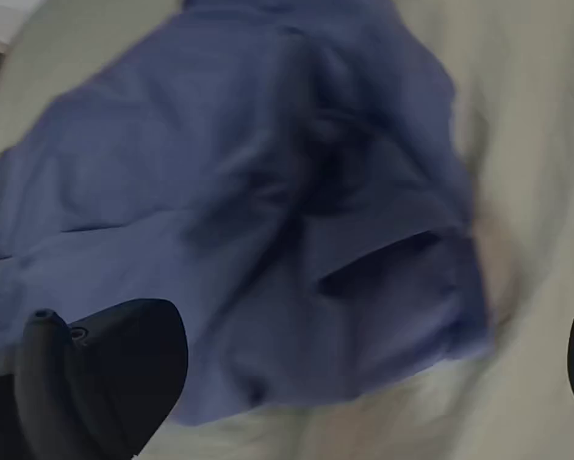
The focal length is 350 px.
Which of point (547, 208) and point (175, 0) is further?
point (175, 0)

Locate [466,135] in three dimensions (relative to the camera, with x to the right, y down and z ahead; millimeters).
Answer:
(94, -47, 159)

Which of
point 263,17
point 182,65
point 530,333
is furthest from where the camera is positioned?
point 182,65

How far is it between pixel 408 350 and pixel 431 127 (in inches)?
4.35

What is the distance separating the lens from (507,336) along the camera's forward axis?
139mm

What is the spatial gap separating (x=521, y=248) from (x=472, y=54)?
0.117 meters

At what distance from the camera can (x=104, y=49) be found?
1.251 feet

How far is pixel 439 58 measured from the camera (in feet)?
0.560

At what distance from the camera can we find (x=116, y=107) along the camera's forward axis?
291 millimetres

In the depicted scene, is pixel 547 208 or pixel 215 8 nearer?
pixel 547 208

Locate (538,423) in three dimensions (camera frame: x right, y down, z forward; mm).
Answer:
(110, 104, 125)

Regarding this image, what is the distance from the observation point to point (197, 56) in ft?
0.800

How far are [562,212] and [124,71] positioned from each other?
0.374 metres

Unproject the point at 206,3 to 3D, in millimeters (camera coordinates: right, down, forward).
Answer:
(-82, -190, 259)

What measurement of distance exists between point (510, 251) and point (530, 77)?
0.326 feet

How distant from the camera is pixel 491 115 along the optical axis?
0.502 feet

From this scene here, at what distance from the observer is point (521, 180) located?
0.143 m

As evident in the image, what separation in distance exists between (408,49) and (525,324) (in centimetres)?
16.0

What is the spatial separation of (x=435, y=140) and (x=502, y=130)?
39 mm

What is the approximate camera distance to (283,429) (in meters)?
0.189

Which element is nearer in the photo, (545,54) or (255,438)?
(545,54)

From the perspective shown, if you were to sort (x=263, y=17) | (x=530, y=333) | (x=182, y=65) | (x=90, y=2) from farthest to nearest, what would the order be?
(x=90, y=2) > (x=182, y=65) > (x=263, y=17) > (x=530, y=333)

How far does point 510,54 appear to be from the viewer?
0.150 m
